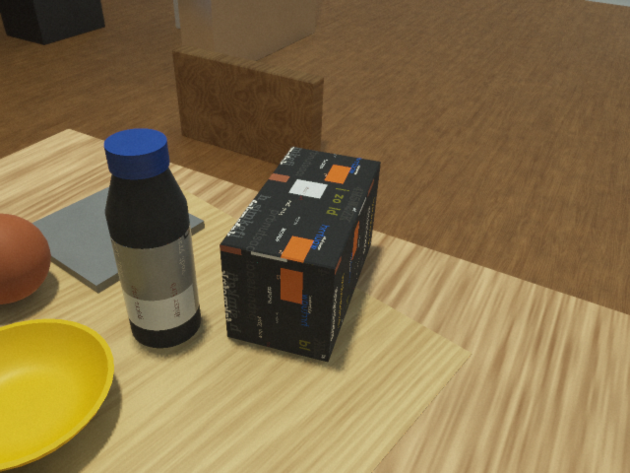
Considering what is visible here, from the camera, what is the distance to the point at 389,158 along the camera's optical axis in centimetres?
186.5

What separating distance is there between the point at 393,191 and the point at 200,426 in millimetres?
1453

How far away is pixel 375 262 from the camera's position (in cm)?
40.1

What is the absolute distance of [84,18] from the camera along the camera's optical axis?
9.337 ft

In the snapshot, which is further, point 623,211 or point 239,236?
point 623,211

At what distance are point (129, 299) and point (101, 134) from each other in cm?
179.1

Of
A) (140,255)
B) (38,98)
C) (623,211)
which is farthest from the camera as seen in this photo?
(38,98)

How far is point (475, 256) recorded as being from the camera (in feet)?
4.71

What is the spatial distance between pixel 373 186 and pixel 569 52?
301.1cm

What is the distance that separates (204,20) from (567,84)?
5.396 feet

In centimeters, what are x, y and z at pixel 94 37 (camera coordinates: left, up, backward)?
(113.7, 102.0, -282.3)

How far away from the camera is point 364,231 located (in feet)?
1.20

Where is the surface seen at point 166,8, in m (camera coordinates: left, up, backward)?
(0.904, 1.390, -3.349)

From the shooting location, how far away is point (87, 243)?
39.5cm

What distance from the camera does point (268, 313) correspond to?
0.31 meters

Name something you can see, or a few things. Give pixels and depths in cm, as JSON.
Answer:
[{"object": "box", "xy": [299, 252], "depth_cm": 28.9}]

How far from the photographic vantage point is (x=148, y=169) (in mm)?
266

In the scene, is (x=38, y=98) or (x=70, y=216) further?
(x=38, y=98)
